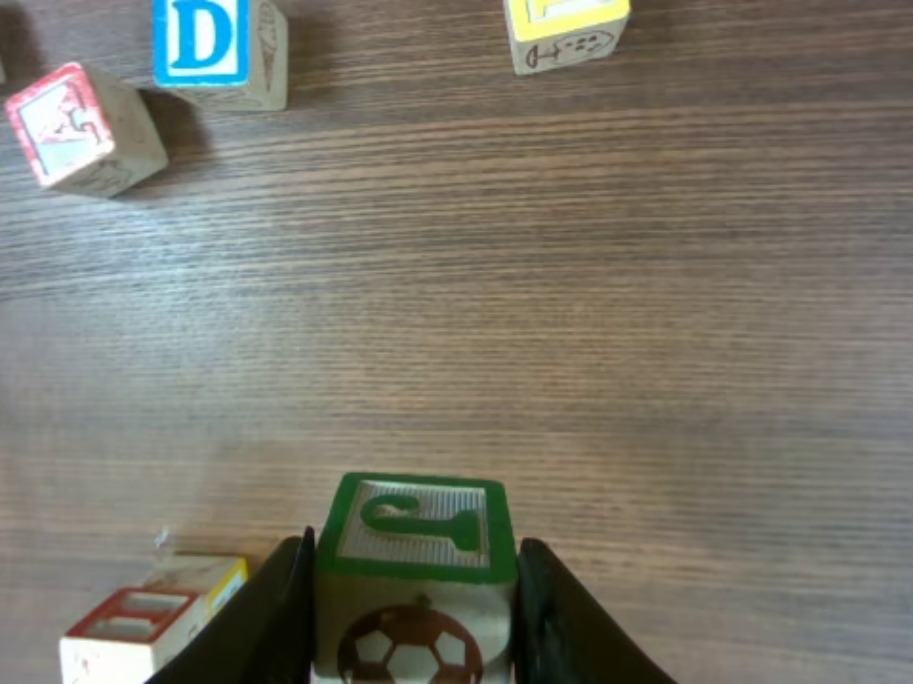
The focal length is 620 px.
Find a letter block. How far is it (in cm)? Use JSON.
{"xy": [414, 555], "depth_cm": 9.0}
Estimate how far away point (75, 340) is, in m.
0.229
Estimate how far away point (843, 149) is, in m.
0.179
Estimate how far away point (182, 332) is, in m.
0.222
